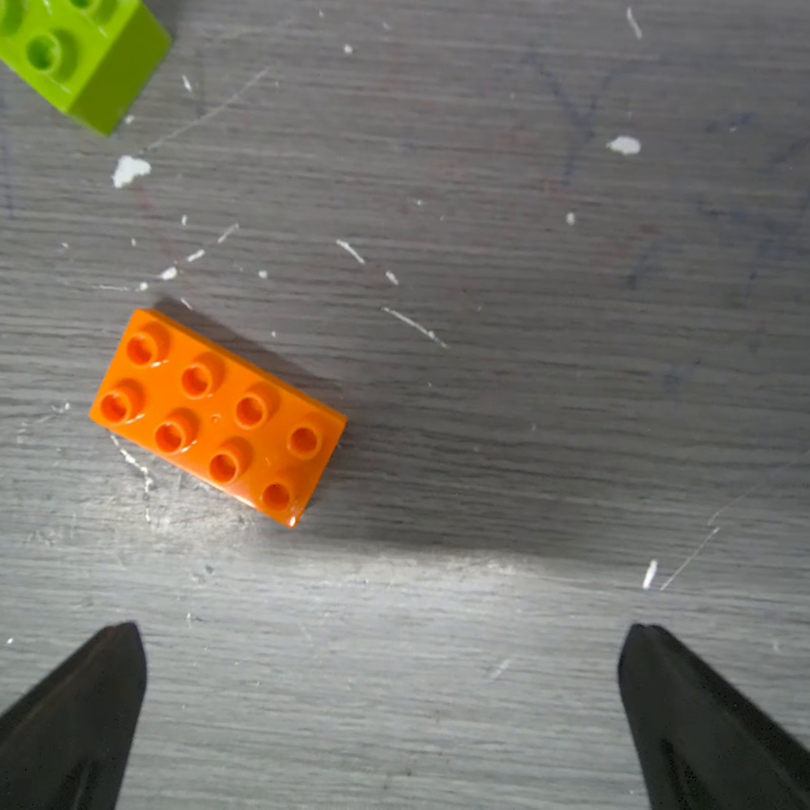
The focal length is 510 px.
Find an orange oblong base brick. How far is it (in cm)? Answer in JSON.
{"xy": [194, 404], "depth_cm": 13.4}
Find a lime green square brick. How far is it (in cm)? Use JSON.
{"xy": [53, 13], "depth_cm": 11.7}
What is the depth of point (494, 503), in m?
0.14
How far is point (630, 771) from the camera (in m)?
0.15
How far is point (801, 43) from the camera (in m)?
0.13
